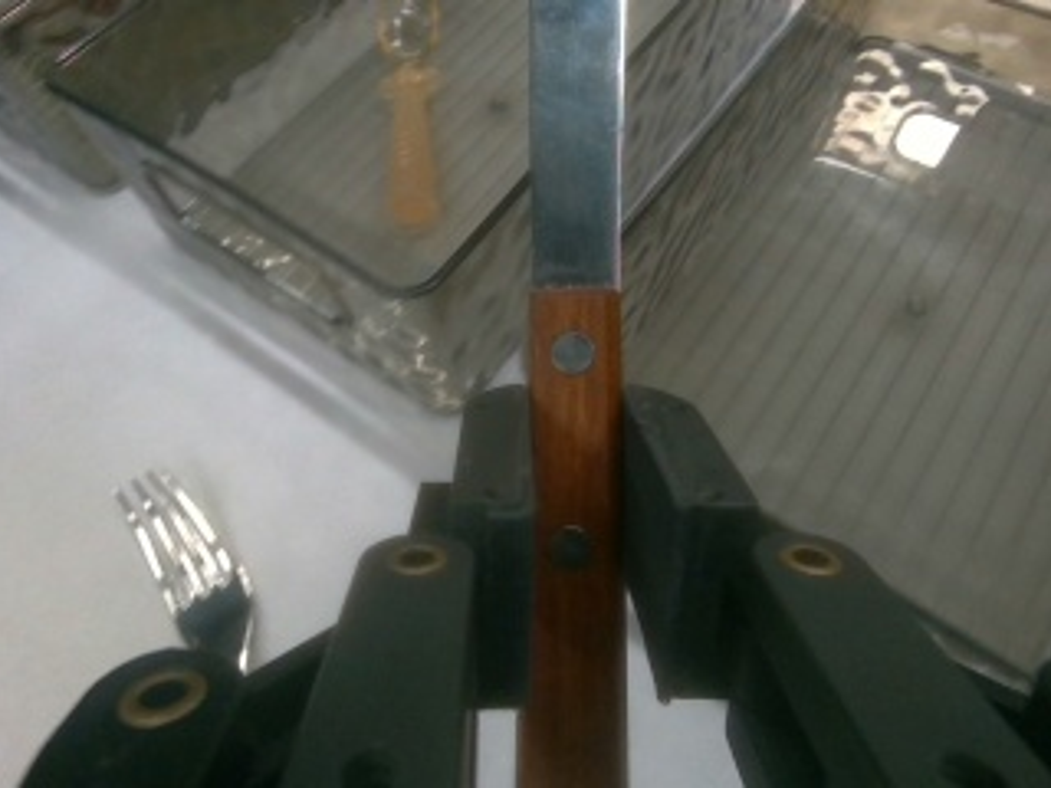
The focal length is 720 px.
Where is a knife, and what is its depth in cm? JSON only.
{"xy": [573, 730], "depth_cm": 8.4}
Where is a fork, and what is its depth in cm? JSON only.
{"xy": [201, 579], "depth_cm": 22.4}
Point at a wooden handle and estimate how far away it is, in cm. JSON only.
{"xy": [412, 188], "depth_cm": 27.2}
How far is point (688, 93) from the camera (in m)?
0.263
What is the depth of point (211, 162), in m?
0.288
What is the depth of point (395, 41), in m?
0.318
